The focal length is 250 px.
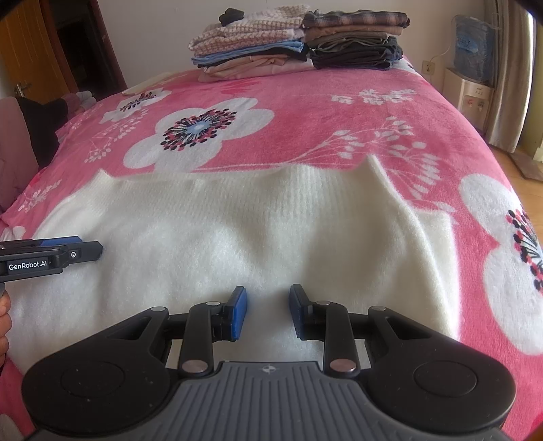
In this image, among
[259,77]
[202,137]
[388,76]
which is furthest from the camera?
[259,77]

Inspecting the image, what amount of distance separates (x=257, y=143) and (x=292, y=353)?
266 millimetres

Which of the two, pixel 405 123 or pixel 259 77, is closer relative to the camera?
pixel 405 123

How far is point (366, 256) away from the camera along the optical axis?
0.492 feet

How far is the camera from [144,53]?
1325mm

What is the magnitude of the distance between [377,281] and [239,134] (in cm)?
28.7

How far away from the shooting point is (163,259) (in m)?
0.186

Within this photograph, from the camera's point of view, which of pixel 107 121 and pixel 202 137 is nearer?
pixel 202 137

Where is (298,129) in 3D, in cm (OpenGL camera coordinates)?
(3.8, 13.8, -32.0)

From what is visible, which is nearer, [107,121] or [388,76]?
[388,76]

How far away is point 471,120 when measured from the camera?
3.477 ft

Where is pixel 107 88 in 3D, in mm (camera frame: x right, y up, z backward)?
(-1422, 1270, -1611)

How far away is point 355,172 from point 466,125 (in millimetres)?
279

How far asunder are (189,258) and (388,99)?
15.53 inches

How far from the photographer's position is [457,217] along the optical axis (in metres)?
0.184

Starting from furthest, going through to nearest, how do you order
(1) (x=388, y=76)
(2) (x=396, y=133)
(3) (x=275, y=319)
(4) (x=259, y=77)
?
(4) (x=259, y=77)
(1) (x=388, y=76)
(2) (x=396, y=133)
(3) (x=275, y=319)

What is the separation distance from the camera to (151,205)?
245mm

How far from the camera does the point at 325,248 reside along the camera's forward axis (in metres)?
0.167

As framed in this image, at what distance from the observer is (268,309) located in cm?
14.8

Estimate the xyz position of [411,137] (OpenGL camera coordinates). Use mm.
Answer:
(180, 121, -270)

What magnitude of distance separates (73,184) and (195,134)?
250mm

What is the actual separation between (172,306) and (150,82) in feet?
3.006

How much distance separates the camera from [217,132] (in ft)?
1.191
